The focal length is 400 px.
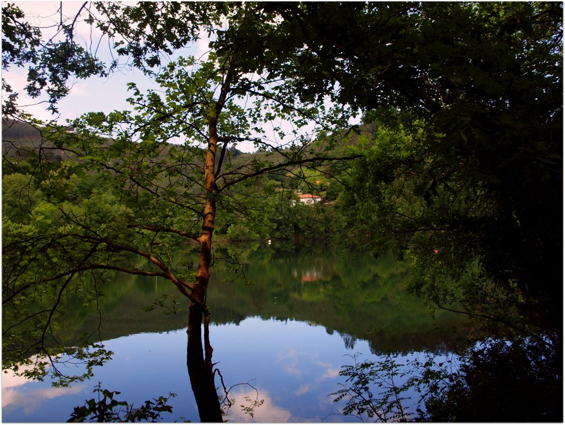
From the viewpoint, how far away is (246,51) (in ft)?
10.2

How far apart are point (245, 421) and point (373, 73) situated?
4.41 metres

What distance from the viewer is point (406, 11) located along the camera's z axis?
3885mm

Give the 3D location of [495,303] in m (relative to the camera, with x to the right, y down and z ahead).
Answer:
(2.49, 1.06, 4.66)

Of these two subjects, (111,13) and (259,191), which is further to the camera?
(259,191)

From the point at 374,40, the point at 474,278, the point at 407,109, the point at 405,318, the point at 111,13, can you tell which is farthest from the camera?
the point at 405,318

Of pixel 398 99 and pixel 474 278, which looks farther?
pixel 474 278

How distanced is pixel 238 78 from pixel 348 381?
4.55 meters

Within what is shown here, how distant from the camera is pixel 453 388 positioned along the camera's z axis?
4336 mm

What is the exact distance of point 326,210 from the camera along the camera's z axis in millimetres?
4980

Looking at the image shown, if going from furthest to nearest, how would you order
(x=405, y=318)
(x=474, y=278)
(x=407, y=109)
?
1. (x=405, y=318)
2. (x=474, y=278)
3. (x=407, y=109)

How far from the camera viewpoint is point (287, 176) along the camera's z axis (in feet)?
16.1

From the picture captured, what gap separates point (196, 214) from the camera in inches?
213

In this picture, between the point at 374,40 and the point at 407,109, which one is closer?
the point at 374,40

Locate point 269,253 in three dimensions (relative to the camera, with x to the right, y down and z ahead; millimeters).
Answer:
(-987, 3130, 30391)

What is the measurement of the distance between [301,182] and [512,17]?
2640 mm

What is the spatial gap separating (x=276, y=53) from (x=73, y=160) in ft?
6.75

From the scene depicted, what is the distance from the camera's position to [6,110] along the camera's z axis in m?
2.89

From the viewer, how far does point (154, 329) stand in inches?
386

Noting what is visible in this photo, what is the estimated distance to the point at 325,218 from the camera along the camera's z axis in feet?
15.0

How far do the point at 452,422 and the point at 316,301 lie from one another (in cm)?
1000

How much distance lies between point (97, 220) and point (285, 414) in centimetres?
363

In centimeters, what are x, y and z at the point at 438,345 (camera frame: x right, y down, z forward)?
(279, 238, 713)
